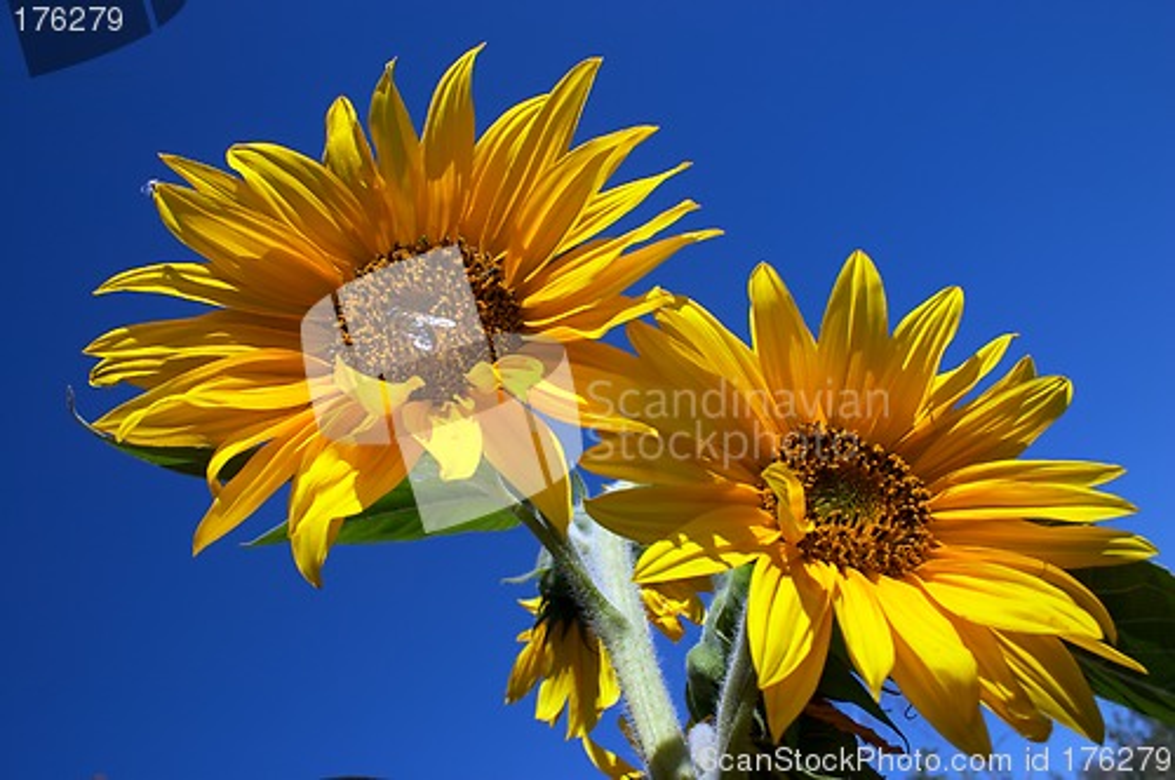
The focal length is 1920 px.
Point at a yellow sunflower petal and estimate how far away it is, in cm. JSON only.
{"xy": [1049, 541], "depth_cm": 49.7}
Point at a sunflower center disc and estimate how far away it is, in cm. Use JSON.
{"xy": [428, 315], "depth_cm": 51.9}
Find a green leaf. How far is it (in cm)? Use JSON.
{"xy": [407, 515], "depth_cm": 53.5}
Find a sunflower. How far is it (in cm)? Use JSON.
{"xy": [384, 290], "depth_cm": 53.2}
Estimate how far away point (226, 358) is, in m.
0.501
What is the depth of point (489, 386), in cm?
48.4
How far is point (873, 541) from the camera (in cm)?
51.2
